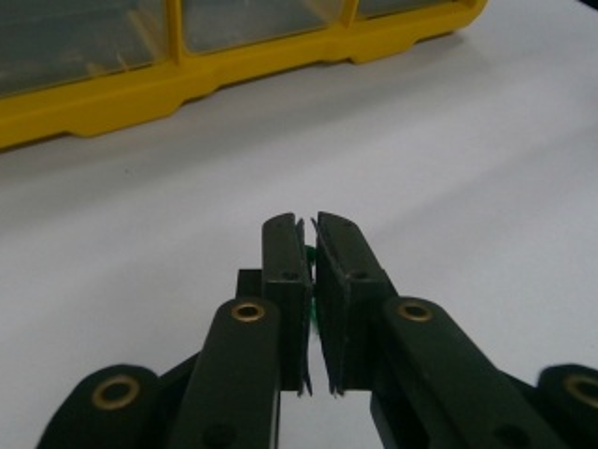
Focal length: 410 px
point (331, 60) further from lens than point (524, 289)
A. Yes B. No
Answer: A.
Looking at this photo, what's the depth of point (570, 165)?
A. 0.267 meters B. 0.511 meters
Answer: A.
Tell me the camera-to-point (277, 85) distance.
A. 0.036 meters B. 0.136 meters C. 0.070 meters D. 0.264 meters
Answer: D.
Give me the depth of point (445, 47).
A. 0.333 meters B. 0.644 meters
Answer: A.
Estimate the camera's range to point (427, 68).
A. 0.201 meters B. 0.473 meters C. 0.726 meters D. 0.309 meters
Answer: D.
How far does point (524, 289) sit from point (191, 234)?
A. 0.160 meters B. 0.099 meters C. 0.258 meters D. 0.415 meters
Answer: A.
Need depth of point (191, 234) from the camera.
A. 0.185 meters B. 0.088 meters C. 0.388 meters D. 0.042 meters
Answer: A.
